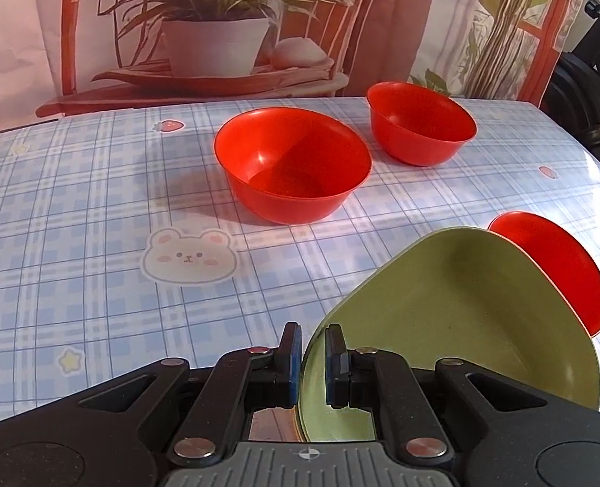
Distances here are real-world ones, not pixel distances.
Please estimate how far pixel (x=439, y=436) lies from pixel (x=433, y=144). -> Roughly 12.3 inches.
Please estimate how far pixel (x=259, y=242) lies from pixel (x=216, y=252). -> Roughly 1.3 inches.
Please estimate how far pixel (x=174, y=230) lies from pixel (x=50, y=470). -> Roughly 9.6 inches.
Can you tell how much farther the camera is from pixel (x=433, y=144) than from pixel (x=174, y=230)? -> Roughly 2.0 inches.
Depth reading at pixel (x=216, y=252)? -> Roughly 10.8 inches.
Which one is farther, camera-wise: pixel (x=259, y=242) or pixel (x=533, y=400)? -> Pixel (x=259, y=242).
